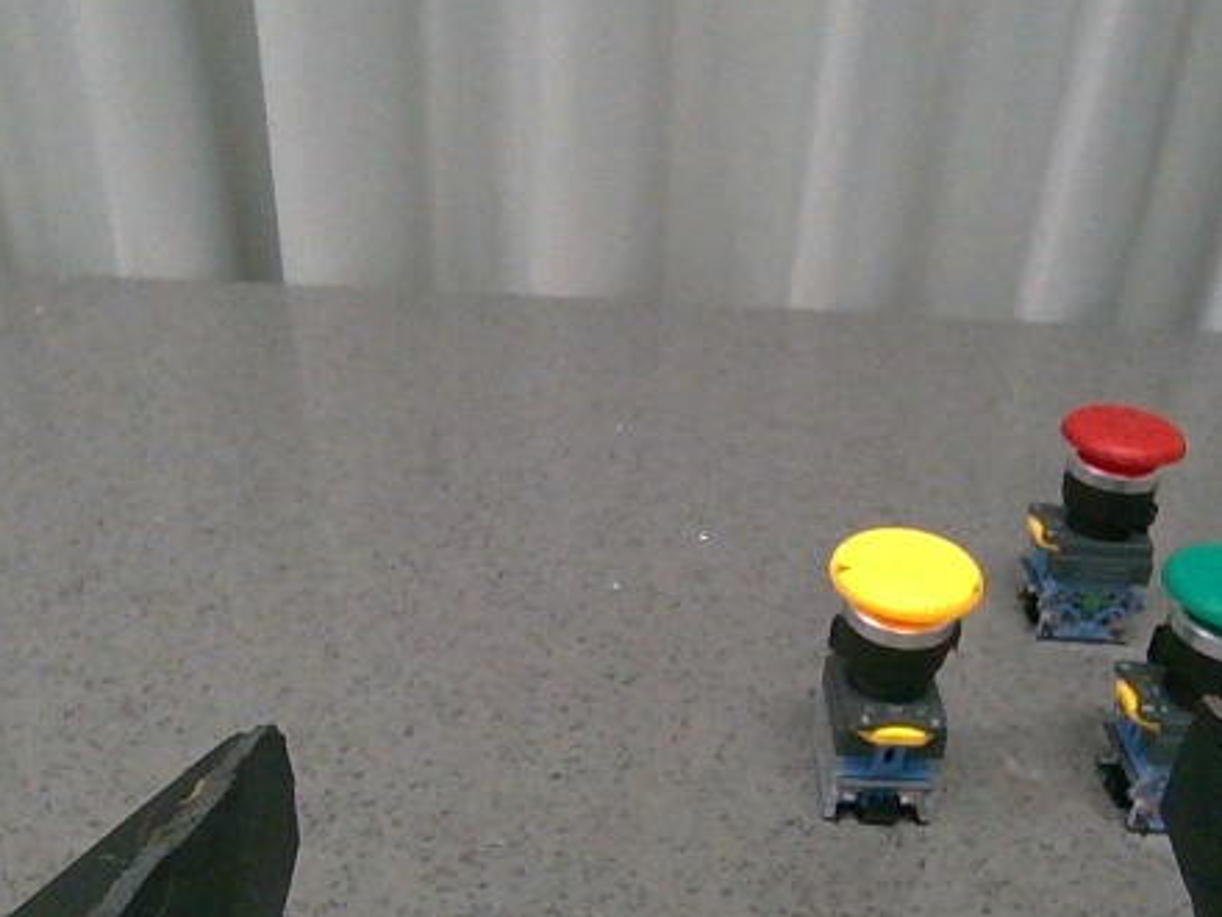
Could a parallel gripper set to 2cm close around the red-capped button at 1123,440? Yes or no?
No

What's the camera depth reading for the yellow cap at 906,579?
Roughly 27.9cm.

Please report the distance between the lens and the red-capped button at 1123,440.
The depth is 35.1cm.

Could you tell me the width of the yellow cap at 906,579?
The yellow cap at 906,579: about 3.8cm.

How far off is the yellow cap at 906,579 from the red-capped button at 1123,440?
About 12.0cm apart.

